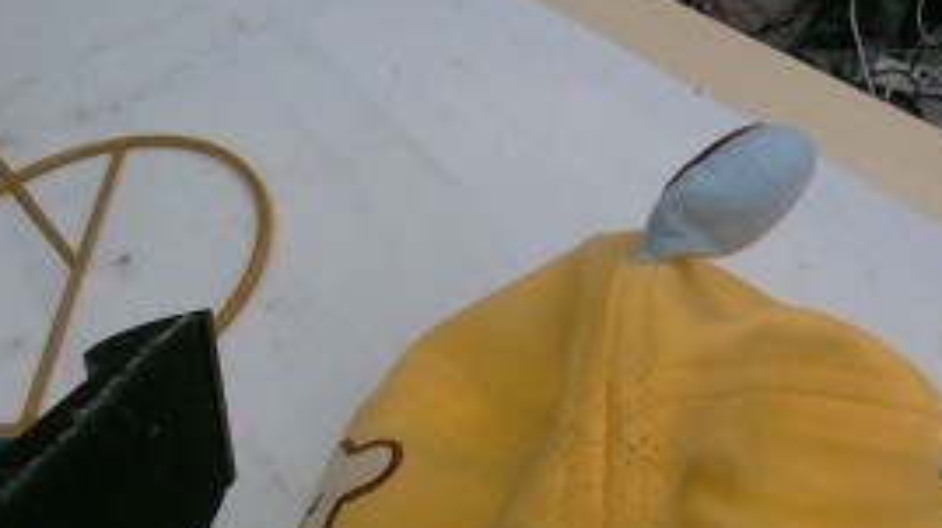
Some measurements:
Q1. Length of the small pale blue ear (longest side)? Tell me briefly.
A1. Estimated 3.5cm.

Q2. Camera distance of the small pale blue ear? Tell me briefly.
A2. 12.8cm, roughly.

